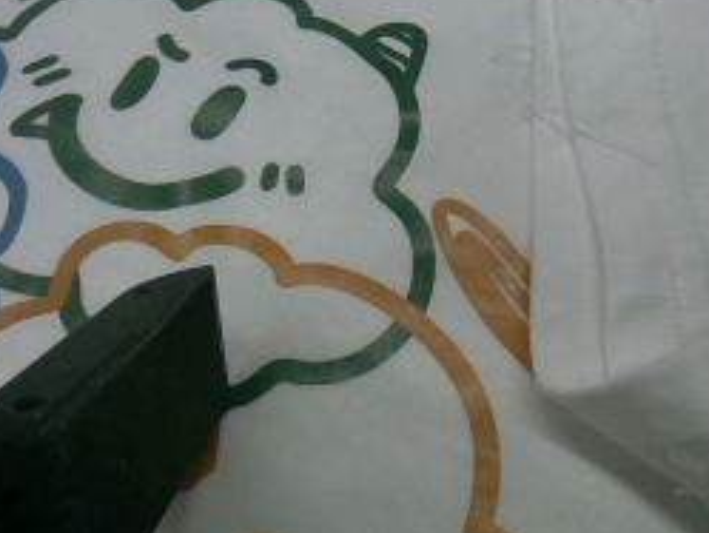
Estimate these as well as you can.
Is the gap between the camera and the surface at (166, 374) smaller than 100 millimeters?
Yes
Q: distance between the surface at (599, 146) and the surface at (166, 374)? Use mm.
73
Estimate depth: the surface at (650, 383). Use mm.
76
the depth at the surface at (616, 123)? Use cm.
10.1
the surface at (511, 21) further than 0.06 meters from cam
Yes
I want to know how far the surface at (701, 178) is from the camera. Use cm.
9.6
